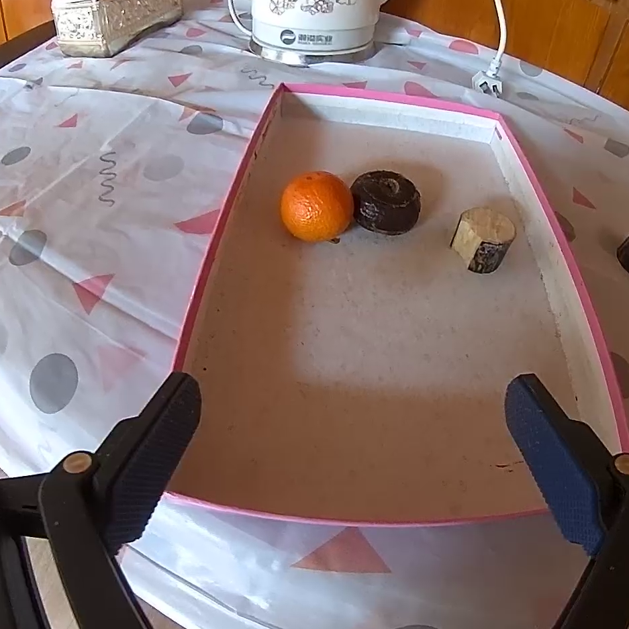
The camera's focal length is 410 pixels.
Query: The orange at (315, 203) — how wide is it in reality?
1: 2.1cm
2: 3.8cm
Result: 2
Query: What depth would a depth sensor at the camera report for the orange at (315, 203)?
1: 5.1cm
2: 20.6cm
3: 10.3cm
4: 41.3cm
Result: 2
Query: Can you tell how far the tray at (353, 369) is from the camera?
1: 164.7cm
2: 17.9cm
3: 37.6cm
4: 78.6cm
Result: 2
